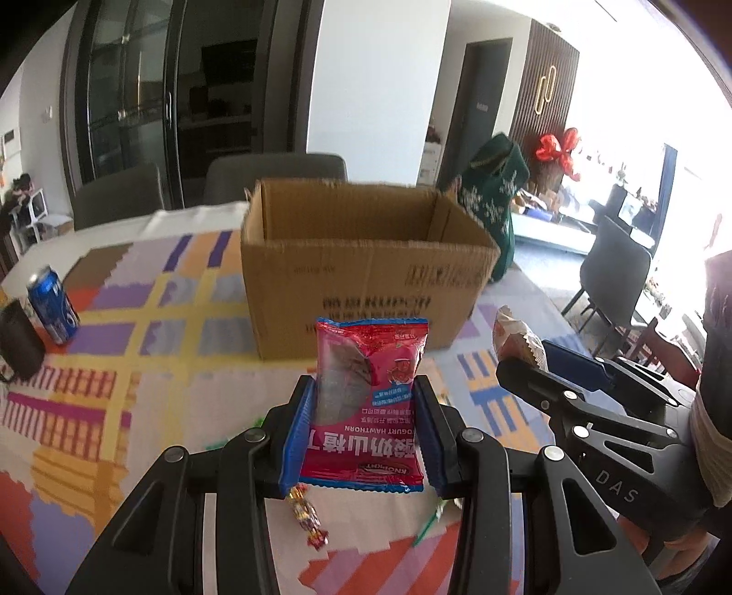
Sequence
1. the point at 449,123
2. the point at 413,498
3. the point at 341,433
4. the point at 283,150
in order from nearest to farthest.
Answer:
the point at 341,433 < the point at 413,498 < the point at 283,150 < the point at 449,123

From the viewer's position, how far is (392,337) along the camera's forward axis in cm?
12.8

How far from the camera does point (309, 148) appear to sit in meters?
1.177

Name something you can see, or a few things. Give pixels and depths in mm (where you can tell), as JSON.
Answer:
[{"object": "black mug", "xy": [18, 339]}, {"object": "blue can", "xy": [53, 307]}, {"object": "colourful tablecloth", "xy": [137, 366], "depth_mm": 252}, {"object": "open cardboard box", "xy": [366, 275], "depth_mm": 230}, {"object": "red yogurt hawthorn snack packet", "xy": [368, 389], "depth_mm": 115}]

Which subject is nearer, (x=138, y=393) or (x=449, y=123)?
(x=138, y=393)

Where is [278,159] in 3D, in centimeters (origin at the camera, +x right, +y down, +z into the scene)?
(-21.0, -38.2, 61.0)

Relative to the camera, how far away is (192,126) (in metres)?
2.248

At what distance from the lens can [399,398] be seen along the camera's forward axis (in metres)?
0.113

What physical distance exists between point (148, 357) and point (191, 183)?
3285 millimetres

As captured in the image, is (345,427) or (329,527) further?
(329,527)

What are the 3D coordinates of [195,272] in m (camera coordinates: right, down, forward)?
(-0.268, -0.063, 0.392)

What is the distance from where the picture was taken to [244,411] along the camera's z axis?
0.806 feet

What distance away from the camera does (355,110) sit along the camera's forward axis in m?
1.089

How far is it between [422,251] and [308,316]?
0.116 m

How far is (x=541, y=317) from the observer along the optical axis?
0.420m

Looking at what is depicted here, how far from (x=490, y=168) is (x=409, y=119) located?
1061mm

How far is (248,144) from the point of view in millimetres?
2594

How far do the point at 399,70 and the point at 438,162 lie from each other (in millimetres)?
2500
